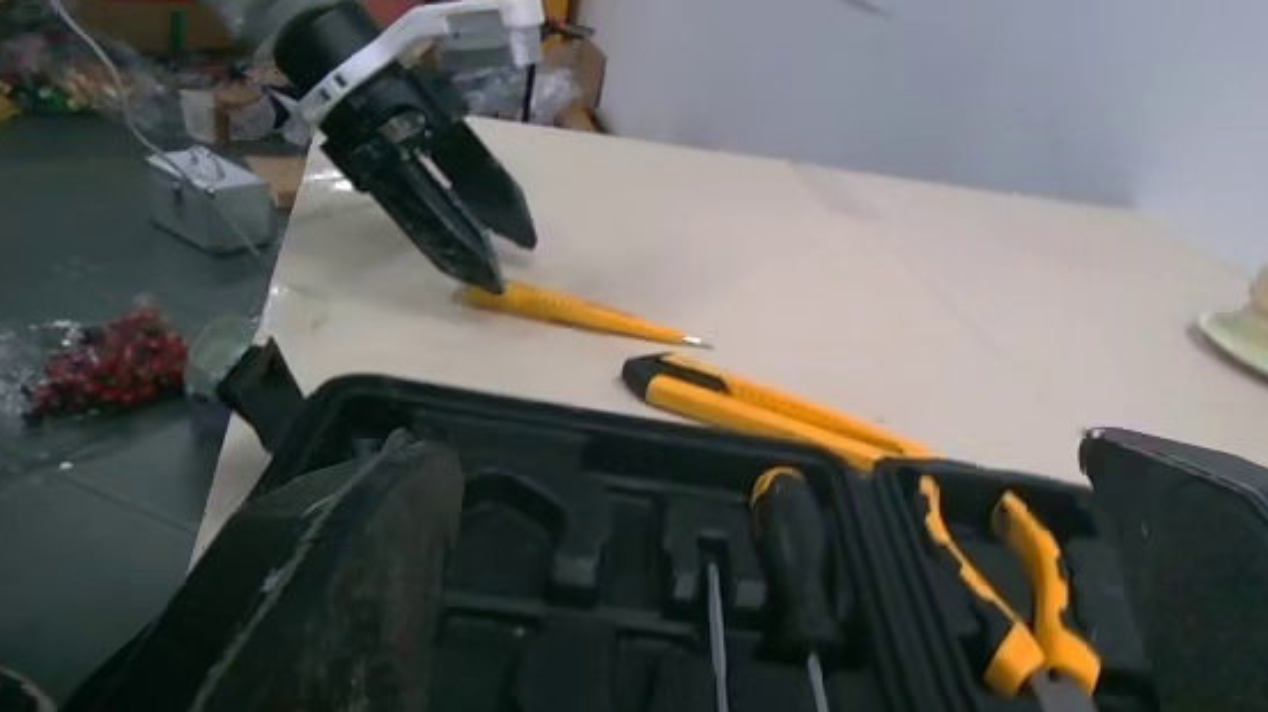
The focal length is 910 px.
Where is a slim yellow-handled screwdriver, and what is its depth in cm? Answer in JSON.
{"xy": [527, 302], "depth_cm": 44.3}
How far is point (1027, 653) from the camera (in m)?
0.277
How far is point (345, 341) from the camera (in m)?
0.386
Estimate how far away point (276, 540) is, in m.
0.067
